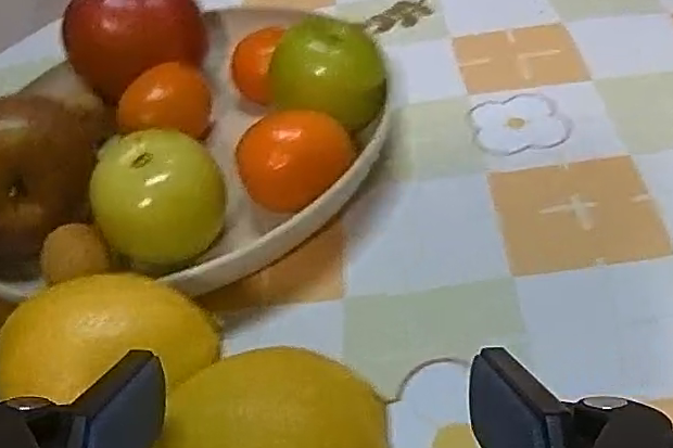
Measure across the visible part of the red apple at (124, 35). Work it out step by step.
Actual span ≈ 6.2 cm
Opposite edges: (70, 60), (196, 4)
Span in pixels = sqrt((196 - 70)^2 + (60 - 4)^2) = 138 px
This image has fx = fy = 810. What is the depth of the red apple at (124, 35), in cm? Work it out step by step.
Distance = focal length * actual span / span in pixels = 810 * 6.2 / 138 = 36.4 cm
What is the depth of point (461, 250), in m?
0.27
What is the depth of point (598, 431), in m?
0.10
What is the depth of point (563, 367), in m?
0.22
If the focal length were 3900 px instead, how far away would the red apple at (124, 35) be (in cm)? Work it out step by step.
Distance = focal length * actual span / span in pixels = 3900 * 6.2 / 138 = 175.2 cm
